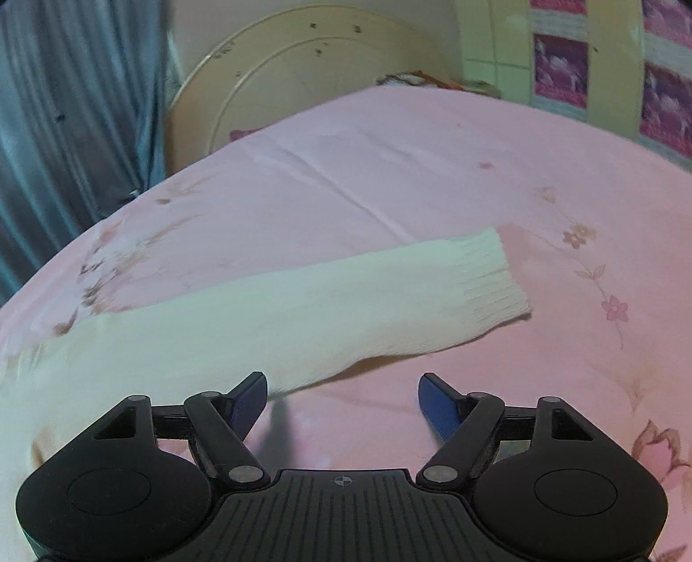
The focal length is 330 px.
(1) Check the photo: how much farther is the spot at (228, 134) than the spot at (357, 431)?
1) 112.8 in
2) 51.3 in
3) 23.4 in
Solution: 2
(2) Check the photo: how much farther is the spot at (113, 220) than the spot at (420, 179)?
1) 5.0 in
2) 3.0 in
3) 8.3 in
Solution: 1
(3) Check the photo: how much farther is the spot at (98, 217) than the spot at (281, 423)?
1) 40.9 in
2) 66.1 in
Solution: 1
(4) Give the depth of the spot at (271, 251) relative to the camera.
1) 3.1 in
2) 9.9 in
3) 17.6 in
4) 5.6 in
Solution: 2
